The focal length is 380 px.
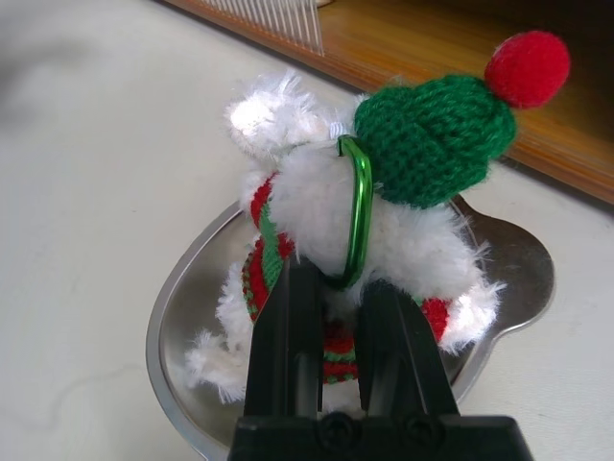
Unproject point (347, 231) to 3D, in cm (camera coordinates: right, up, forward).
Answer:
(1.0, -0.1, 8.1)

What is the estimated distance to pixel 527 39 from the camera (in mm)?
74

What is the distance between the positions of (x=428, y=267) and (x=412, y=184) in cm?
1.8

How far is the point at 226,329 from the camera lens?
14.7cm

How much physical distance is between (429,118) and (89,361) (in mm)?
223

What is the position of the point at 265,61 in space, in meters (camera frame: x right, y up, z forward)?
(-0.030, 0.138, 0.314)

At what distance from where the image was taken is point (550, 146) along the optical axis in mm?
200

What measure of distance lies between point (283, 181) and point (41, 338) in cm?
21.6

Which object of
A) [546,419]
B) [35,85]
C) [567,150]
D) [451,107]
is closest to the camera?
[451,107]

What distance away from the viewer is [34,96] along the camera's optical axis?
0.358m

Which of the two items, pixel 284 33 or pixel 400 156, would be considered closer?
pixel 400 156

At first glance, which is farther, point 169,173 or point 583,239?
point 169,173

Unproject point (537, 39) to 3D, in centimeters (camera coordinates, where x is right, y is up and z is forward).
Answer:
(4.7, 3.7, 7.4)

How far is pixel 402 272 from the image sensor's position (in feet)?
0.269

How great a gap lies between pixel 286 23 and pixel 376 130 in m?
0.245

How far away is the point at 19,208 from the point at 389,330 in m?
0.317

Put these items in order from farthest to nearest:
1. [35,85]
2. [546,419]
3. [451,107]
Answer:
[35,85] > [546,419] > [451,107]

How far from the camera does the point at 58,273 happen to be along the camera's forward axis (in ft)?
0.822

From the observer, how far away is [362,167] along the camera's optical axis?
7.9cm

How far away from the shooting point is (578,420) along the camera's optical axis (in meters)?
0.146

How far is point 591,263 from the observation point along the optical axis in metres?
0.172

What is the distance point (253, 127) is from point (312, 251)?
59 mm
